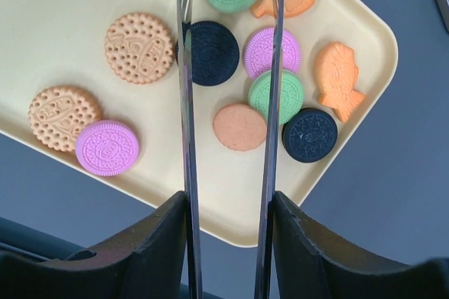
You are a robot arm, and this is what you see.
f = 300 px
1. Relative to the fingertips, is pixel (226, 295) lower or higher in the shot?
In the shot, pixel (226, 295) appears lower than the fingertips.
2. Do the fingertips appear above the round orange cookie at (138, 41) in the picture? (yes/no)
No.
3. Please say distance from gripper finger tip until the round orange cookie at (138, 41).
Around 13.3cm to the round orange cookie at (138, 41).
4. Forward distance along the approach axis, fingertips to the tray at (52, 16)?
Close to 12.5cm.
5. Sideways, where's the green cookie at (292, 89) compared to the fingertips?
4.7cm to the right to line up with the green cookie at (292, 89).
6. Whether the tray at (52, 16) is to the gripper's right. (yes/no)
No.
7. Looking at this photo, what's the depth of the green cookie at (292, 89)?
Depth: 23.1cm.
